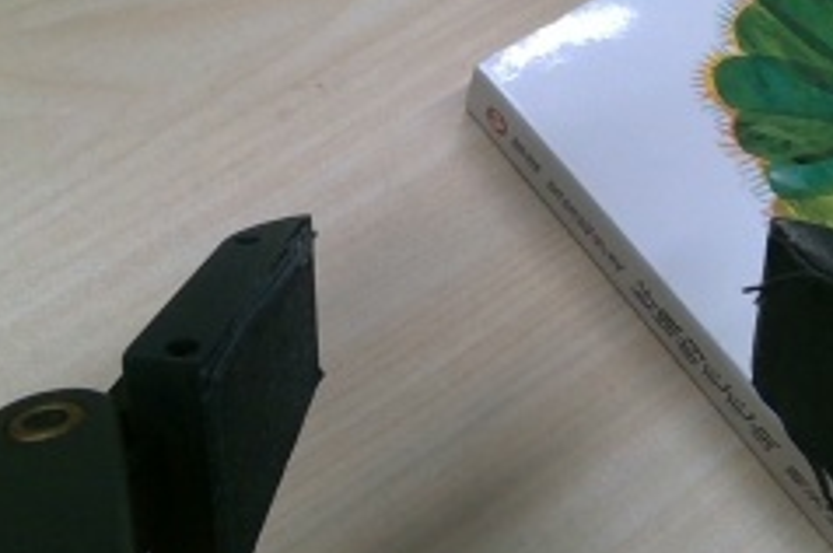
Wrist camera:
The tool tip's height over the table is 38 mm.
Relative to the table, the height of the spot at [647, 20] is 17 mm.
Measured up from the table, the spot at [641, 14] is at 17 mm.
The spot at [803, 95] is 17 mm above the table.
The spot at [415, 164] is 0 mm above the table.
